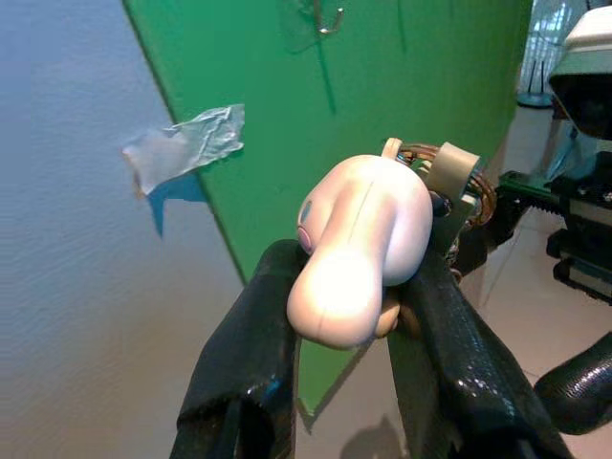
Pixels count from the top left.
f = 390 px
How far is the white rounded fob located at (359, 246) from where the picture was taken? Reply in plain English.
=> The white rounded fob located at (359, 246) lies at roughly 6.8 cm from the camera.
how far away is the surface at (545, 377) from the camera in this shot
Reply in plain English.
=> Relative to the camera, the surface at (545, 377) sits at a depth of 11.9 cm.
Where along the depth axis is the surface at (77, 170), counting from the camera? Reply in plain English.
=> The surface at (77, 170) sits 16.5 cm from the camera.
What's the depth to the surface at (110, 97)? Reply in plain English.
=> Measured from the camera, the surface at (110, 97) is 16.5 cm away.
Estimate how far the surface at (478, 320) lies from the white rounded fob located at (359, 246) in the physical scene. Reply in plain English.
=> The actual distance between the white rounded fob located at (359, 246) and the surface at (478, 320) is close to 2.5 cm.
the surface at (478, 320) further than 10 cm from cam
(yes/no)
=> no
